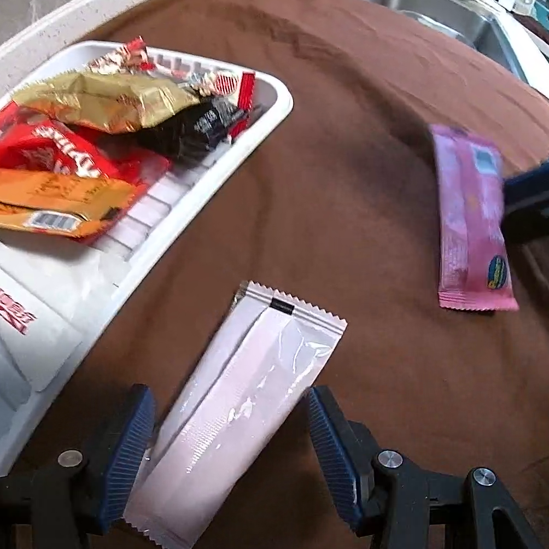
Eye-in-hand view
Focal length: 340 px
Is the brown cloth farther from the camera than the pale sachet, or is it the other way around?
brown cloth
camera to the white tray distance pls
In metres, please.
0.147
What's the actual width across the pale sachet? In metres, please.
0.036
